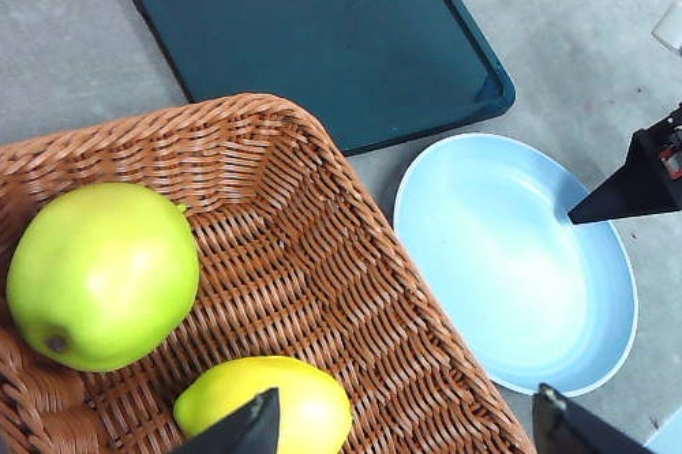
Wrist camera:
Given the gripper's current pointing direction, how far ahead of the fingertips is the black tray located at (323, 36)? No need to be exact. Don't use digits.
fifteen inches
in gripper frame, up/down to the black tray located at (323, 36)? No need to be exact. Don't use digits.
up by three inches
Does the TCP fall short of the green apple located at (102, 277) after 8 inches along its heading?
no
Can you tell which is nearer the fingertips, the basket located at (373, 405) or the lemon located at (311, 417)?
the lemon
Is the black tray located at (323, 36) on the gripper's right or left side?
left
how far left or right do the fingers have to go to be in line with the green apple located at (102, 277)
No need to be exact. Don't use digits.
left by five inches
